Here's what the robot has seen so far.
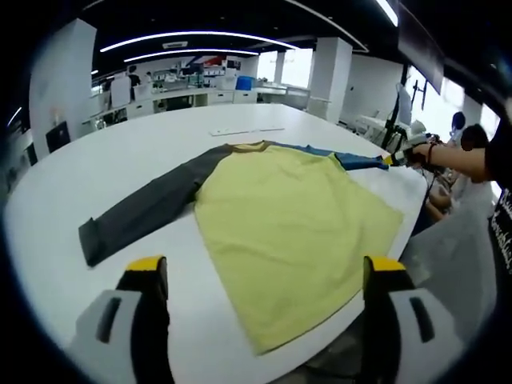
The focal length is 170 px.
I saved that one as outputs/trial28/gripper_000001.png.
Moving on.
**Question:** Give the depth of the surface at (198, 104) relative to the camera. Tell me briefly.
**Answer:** Maybe 2.37 meters.

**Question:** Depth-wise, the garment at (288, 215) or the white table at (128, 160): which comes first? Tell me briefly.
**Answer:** Looks like the garment.

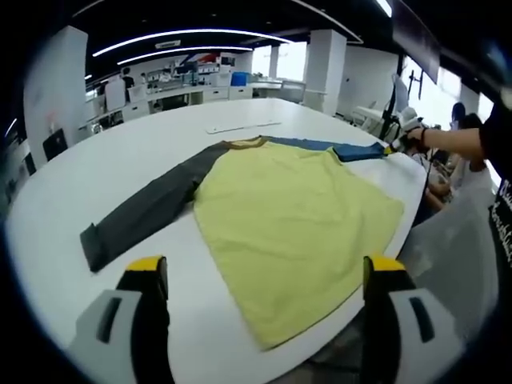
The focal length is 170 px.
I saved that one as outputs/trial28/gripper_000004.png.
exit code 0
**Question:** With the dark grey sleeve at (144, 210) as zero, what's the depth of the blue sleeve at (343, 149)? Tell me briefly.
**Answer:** 0.22 meters behind.

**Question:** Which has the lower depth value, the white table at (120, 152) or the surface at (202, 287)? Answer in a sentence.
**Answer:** The surface at (202, 287) is closer.

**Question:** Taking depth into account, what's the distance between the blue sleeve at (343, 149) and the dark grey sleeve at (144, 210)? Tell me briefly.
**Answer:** Just about 0.52 meters.

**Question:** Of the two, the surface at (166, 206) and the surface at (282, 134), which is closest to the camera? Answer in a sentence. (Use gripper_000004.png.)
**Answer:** The surface at (166, 206) is closest.

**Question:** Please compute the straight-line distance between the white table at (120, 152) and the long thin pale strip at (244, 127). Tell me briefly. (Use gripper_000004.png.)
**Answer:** Somewhere around 0.47 meters.

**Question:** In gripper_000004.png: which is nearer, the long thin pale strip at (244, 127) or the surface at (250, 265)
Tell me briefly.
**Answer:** The surface at (250, 265), I think.

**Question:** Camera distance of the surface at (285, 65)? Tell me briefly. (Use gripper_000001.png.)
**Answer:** About 4.70 meters.

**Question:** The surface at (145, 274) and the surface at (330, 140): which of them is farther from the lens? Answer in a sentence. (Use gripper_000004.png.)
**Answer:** The surface at (330, 140) is further away.

